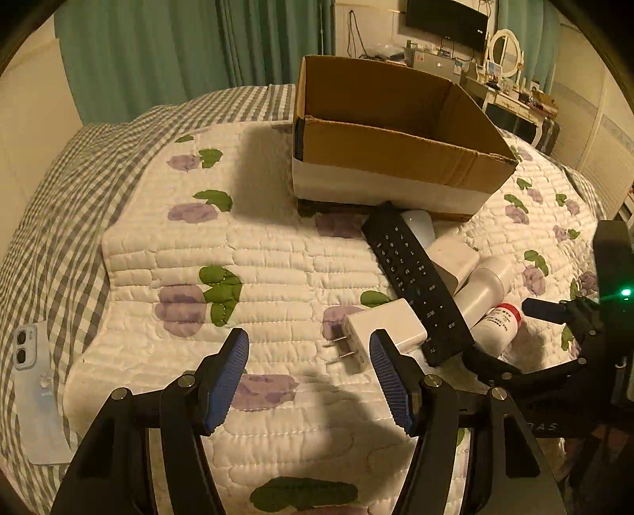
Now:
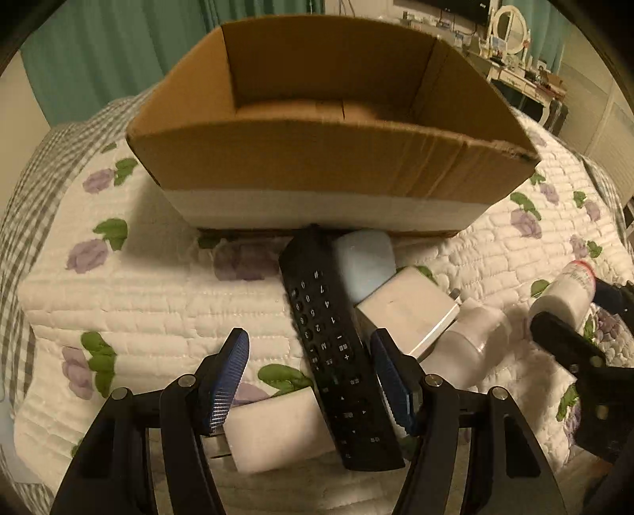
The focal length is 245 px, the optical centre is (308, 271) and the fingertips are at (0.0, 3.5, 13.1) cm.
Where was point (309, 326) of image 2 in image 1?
[394, 263]
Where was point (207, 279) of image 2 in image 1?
[313, 234]
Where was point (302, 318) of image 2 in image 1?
[388, 259]
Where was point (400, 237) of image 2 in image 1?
[435, 219]
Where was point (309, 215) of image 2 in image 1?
[386, 194]
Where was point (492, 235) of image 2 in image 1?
[493, 221]
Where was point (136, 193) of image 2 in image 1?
[229, 174]
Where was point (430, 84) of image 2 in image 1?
[447, 115]
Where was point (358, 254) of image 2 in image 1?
[415, 222]
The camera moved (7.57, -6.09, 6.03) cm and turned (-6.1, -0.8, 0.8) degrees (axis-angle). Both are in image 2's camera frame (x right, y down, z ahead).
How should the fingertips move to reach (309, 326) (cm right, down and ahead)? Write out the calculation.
Match in image 1: (394, 263)
Lens distortion: small
With the camera's turn undone = (394, 263) rotated by (6.1, 0.8, -0.8) degrees = (398, 235)
Shift in y = 235 - 326 = -91 px
Pixels from centre = 235 - 271 = -36 px
Depth = (focal length * move down - pixels from centre * move ahead) / shift = (245 * (-6.09) - (-36) * 6.03) / (-91) = (-1492.05 - (-217.08)) / (-91) = -1274.97 / (-91) = 14.0 cm
Right of the camera = (x - centre x) * depth / focal length = (309 - 308) * 14.0 / 245 = 0.1 cm
Down from the camera = (y - centre y) * depth / focal length = (326 - 271) * 14.0 / 245 = 3.1 cm
From the fingertips = (right, down, depth) - fingertips = (0.1, 3.1, 14.0) - (0.0, 3.5, 13.1) = (0.1, -0.4, 0.9) cm
Between the fingers? maybe
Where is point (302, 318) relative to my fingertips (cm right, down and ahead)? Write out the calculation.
Match in image 1: (388, 259)
Lens distortion: small
With the camera's turn undone = (388, 259) rotated by (6.1, 0.8, -0.8) degrees = (392, 231)
Shift in x = 392 - 302 = 90 px
Pixels from centre = 392 - 308 = 84 px
Depth = (focal length * move right - pixels from centre * move ahead) / shift = (245 * 7.57 - 84 * 6.03) / 90 = (1854.65 - 506.52) / 90 = 1348.13 / 90 = 15.0 cm
Right of the camera = (x - centre x) * depth / focal length = (302 - 308) * 15.0 / 245 = -0.4 cm
Down from the camera = (y - centre y) * depth / focal length = (318 - 271) * 15.0 / 245 = 2.9 cm
From the fingertips = (right, down, depth) - fingertips = (-0.4, 2.9, 15.0) - (0.0, 3.5, 13.1) = (-0.4, -0.6, 1.9) cm
Between the fingers? no
